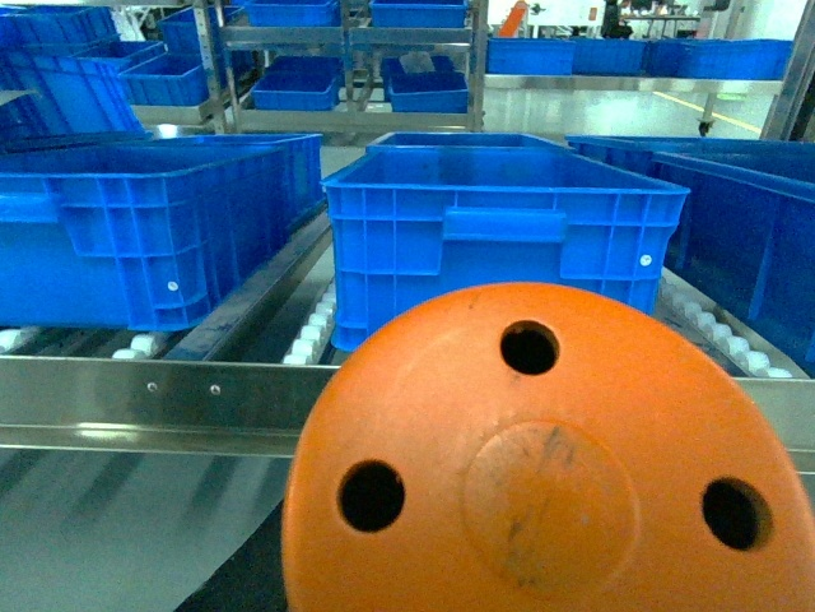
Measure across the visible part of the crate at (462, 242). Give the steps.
Real size ≈ 30.1 cm
Endpoints: (336, 251), (674, 229)
Size in pixels = √((674 − 336)² + (251 − 229)²) = 339 px
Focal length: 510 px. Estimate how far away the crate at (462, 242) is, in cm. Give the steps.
Distance from the camera = focal length × real size / size in pixels = 510 × 30.1 / 339 = 45.3 cm
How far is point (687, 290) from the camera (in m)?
0.727
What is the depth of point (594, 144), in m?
1.037
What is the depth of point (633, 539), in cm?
6.5
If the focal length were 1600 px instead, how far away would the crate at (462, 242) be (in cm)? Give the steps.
Distance from the camera = focal length × real size / size in pixels = 1600 × 30.1 / 339 = 142.1 cm
